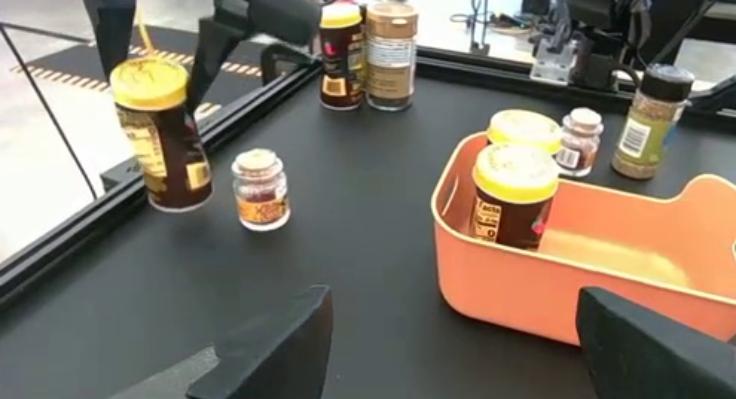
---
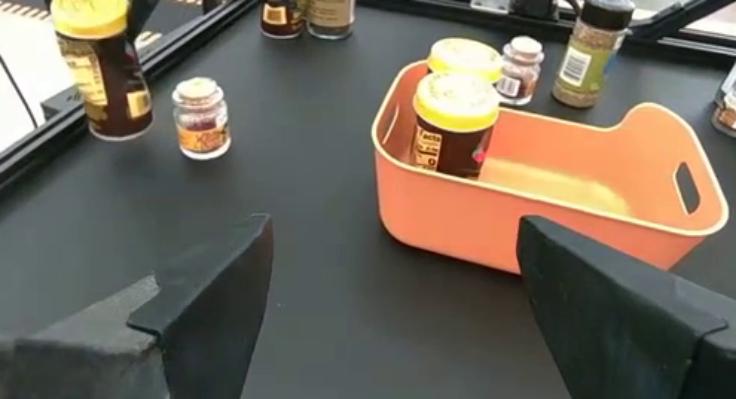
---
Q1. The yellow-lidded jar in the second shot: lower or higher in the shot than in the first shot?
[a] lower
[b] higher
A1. [b]

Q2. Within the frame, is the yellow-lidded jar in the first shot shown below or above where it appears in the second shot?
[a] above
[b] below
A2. [b]

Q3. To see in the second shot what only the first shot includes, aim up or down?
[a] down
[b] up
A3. [b]

